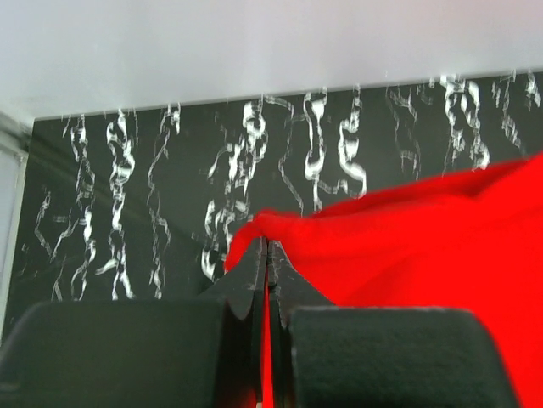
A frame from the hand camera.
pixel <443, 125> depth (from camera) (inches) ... 14.4
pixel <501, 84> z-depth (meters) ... 0.373
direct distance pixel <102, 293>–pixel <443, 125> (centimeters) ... 40.8
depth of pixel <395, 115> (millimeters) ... 372
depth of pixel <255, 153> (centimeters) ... 37.1
